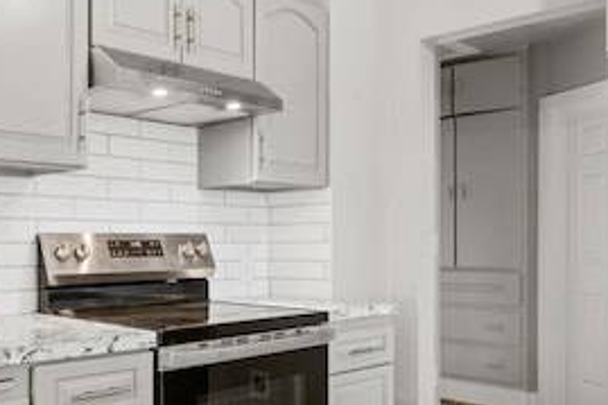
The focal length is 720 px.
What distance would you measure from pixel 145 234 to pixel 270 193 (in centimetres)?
81

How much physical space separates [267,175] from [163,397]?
1.28 meters

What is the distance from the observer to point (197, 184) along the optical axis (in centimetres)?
319

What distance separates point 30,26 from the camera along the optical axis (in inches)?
83.4

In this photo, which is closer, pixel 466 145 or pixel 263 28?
pixel 263 28

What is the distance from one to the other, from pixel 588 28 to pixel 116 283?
384 cm

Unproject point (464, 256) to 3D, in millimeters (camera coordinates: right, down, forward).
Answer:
(1157, 431, 5776)

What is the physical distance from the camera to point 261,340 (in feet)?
7.61

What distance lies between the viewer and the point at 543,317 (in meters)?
5.38

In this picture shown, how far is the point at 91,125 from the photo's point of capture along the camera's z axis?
2.74m

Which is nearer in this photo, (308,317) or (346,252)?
(308,317)

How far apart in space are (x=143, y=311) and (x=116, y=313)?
4.6 inches

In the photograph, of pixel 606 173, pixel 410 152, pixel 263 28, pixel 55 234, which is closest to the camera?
pixel 55 234

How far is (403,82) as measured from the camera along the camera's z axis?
12.3 feet

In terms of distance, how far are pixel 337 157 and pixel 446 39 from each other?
2.68ft

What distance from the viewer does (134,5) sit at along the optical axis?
2496 mm

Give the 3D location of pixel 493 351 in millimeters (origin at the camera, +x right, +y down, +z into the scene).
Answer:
(1341, 1112, 5587)

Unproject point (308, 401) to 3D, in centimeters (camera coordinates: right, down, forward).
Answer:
(1, 70, 253)

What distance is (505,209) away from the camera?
5.59 meters

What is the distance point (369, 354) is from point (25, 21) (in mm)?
1822

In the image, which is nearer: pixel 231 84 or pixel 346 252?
pixel 231 84

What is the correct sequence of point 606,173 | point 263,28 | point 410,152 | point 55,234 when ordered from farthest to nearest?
point 606,173, point 410,152, point 263,28, point 55,234

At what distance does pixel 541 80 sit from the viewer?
18.4ft
